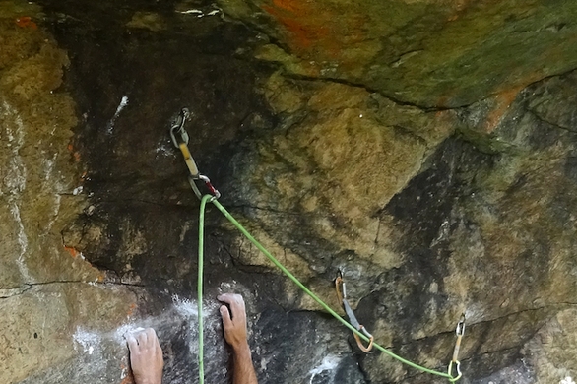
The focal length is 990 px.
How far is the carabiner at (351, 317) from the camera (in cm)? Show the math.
Endpoints: (335, 275), (370, 349)
True size ~ 31.1 cm
Apparent size = sqrt((370 - 335)**2 + (349 - 275)**2) = 82 px
Depth = focal length * true size / apparent size = 990 * 31.1 / 82 = 375.5 cm
